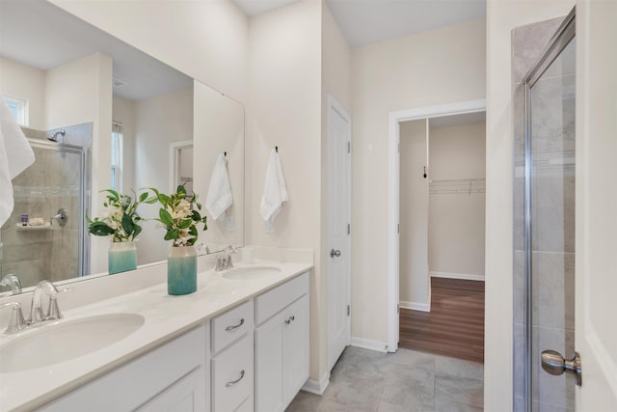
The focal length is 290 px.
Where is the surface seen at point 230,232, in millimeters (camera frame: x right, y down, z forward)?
(-567, 190, 2109)

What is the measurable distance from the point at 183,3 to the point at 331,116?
1.16 meters

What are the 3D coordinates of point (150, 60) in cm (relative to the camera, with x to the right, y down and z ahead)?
(-84, -77, 153)

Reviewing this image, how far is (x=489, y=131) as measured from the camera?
5.13 feet

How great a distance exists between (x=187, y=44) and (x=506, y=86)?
5.99 feet

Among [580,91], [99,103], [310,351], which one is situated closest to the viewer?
[580,91]

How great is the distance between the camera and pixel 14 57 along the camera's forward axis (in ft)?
3.48

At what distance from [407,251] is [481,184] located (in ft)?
6.93

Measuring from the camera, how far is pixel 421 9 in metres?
2.22

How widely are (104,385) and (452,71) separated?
2898mm

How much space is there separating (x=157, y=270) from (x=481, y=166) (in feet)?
16.1

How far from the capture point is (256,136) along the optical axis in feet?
7.37

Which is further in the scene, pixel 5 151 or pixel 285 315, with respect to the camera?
pixel 285 315

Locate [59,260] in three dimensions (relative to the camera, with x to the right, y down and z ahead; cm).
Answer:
(-102, 22, 118)

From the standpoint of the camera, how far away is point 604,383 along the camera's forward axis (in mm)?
461

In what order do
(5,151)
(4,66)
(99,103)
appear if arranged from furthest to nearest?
(99,103) > (4,66) > (5,151)

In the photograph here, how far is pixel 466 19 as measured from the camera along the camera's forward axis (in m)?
2.35

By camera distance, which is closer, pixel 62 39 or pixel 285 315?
pixel 62 39

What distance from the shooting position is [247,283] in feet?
5.15

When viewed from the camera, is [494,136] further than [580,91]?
Yes

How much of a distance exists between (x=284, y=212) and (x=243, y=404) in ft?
3.91

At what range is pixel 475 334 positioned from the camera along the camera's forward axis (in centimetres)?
286

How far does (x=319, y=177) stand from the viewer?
6.63 ft
